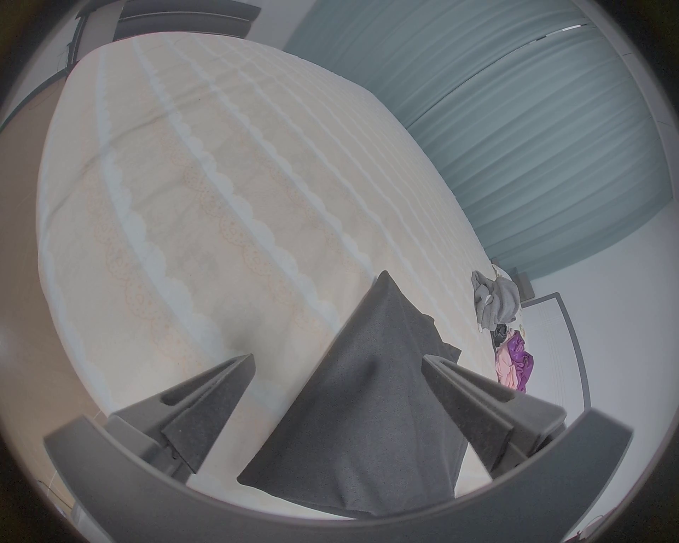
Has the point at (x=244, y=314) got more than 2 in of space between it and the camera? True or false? true
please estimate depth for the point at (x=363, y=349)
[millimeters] 133 mm
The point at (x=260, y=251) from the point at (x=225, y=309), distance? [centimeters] 5.0 cm
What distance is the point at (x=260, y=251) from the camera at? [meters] 0.132 m
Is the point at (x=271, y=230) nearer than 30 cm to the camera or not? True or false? true
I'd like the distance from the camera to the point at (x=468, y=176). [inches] 44.6 in
